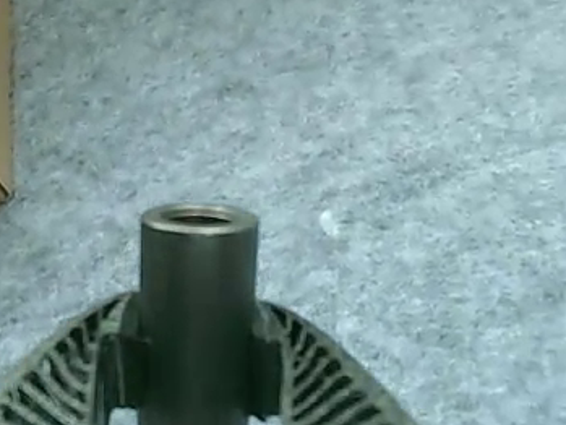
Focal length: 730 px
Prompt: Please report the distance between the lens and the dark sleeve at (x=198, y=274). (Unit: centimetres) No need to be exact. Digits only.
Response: 10

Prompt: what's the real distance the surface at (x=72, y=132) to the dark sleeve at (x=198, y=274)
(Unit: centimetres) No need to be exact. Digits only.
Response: 16

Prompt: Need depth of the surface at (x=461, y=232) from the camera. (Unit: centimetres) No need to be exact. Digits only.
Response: 20

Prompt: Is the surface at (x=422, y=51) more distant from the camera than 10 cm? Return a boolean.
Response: true

